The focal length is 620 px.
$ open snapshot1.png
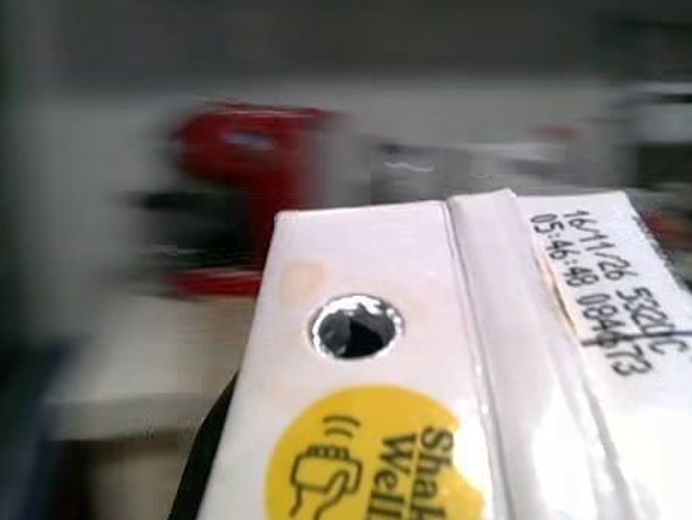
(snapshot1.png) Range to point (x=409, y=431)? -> Point (x=409, y=431) sits 6.5 cm from the camera.
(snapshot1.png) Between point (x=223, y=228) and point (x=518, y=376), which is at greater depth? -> Of point (x=223, y=228) and point (x=518, y=376), the more distant from the viewpoint is point (x=223, y=228).
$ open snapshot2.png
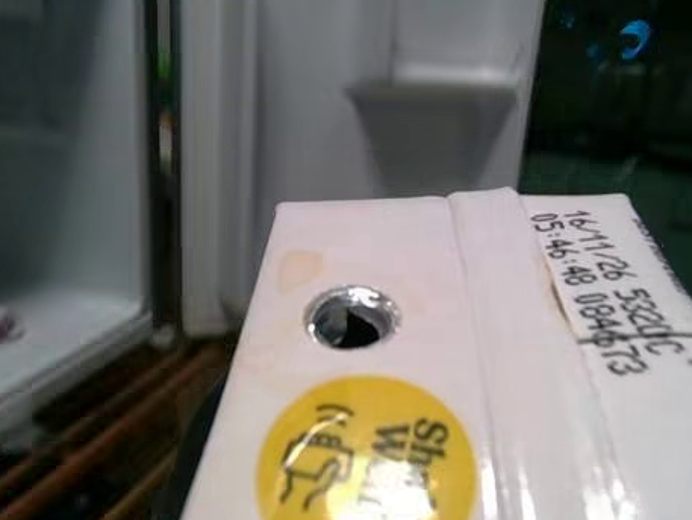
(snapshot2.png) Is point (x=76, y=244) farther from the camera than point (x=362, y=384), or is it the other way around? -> Comparing how far point (x=76, y=244) and point (x=362, y=384) are from the camera, the farther is point (x=76, y=244).
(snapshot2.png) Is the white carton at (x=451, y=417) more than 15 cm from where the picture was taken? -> No
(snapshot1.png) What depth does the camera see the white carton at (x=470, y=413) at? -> The white carton at (x=470, y=413) lies at roughly 6.5 cm from the camera.
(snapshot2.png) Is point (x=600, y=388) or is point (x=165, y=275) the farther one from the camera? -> Of point (x=600, y=388) and point (x=165, y=275), the camera is farther from point (x=165, y=275).
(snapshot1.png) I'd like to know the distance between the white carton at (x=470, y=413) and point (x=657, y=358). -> The distance from the white carton at (x=470, y=413) to point (x=657, y=358) is 2.1 cm.
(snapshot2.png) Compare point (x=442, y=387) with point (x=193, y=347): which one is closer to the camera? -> The nearer to the camera, of point (x=442, y=387) and point (x=193, y=347), is point (x=442, y=387).
